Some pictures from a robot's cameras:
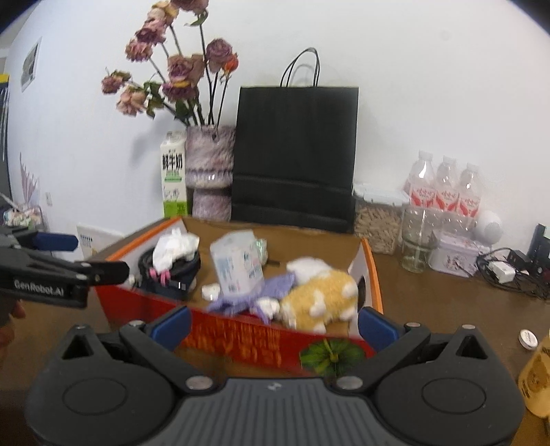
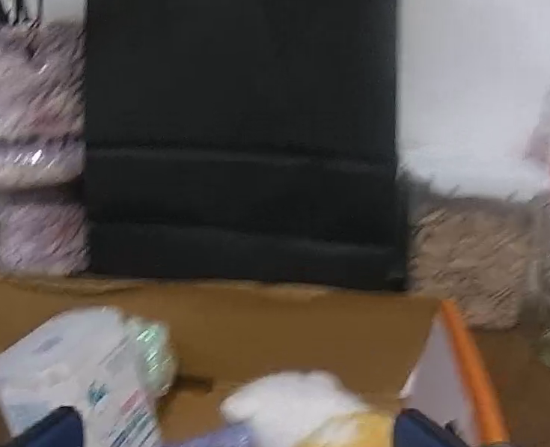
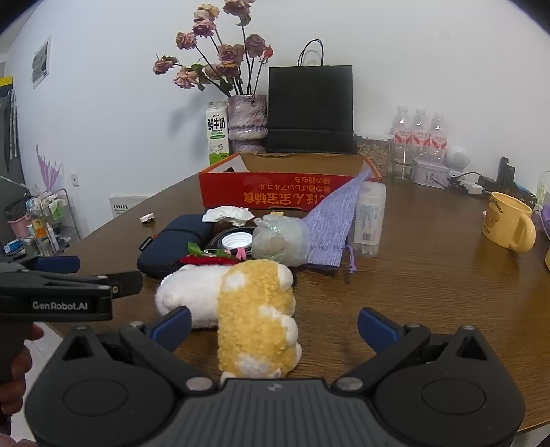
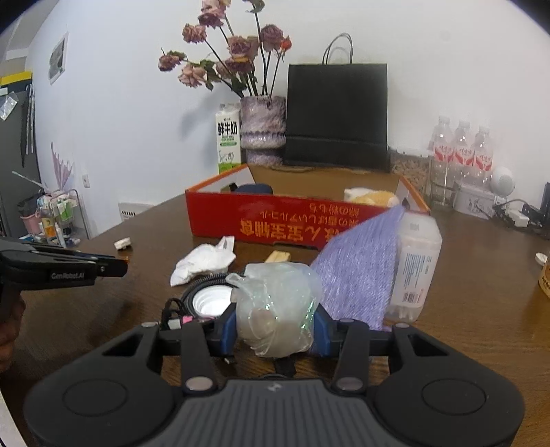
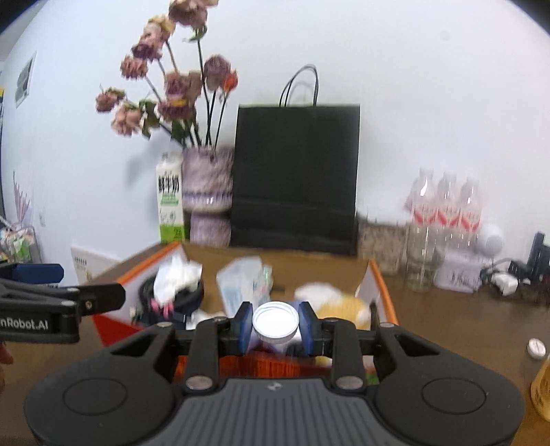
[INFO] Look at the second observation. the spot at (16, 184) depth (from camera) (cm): 45.2
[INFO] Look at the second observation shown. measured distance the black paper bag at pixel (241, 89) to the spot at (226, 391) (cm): 21.7
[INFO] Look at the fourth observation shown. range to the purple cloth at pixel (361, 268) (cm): 18.3
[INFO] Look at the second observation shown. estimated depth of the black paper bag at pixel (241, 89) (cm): 40.6
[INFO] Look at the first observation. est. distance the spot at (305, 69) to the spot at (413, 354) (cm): 62.1
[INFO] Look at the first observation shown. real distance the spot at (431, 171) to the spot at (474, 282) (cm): 25.4
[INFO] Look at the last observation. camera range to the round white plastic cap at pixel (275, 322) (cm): 13.9
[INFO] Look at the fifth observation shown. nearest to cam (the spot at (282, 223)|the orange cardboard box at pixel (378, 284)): orange cardboard box at pixel (378, 284)
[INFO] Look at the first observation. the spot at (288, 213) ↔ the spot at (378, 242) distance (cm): 19.6
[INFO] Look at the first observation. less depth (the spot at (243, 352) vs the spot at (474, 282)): spot at (243, 352)
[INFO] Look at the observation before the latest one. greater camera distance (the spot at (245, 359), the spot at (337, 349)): spot at (245, 359)
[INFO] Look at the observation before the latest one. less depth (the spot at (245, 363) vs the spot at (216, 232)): spot at (245, 363)
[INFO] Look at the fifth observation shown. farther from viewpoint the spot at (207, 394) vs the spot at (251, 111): spot at (251, 111)
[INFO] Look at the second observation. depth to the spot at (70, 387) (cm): 19.4
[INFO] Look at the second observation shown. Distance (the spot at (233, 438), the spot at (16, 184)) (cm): 32.9
